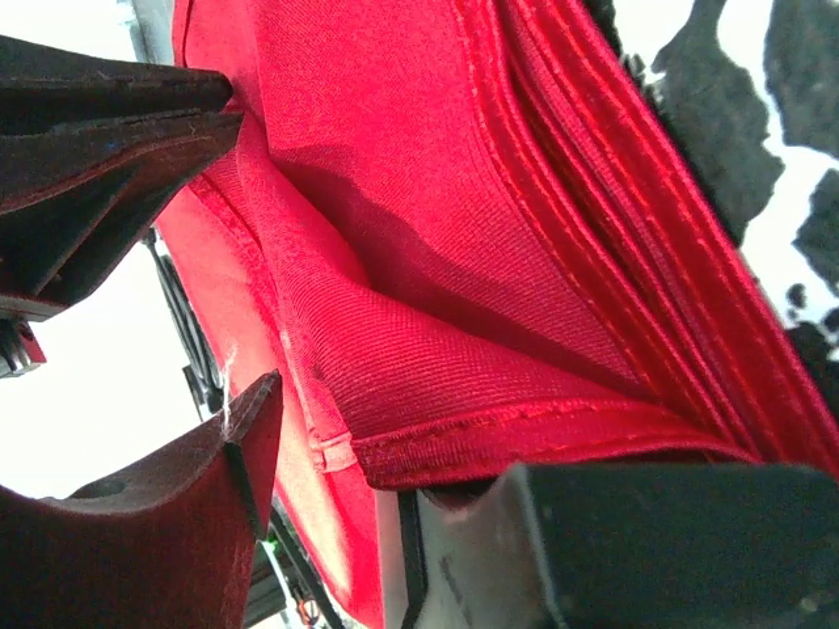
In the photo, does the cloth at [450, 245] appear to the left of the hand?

No.

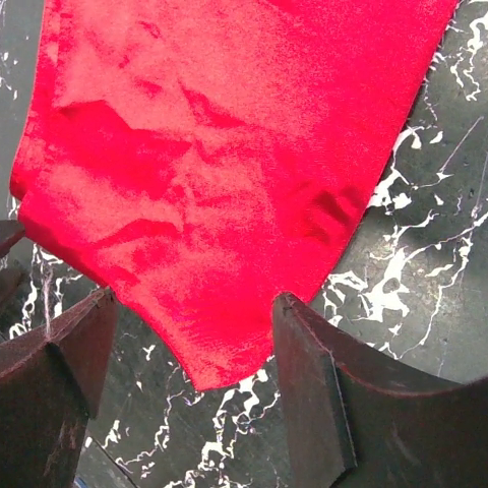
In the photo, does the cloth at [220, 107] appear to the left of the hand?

No.

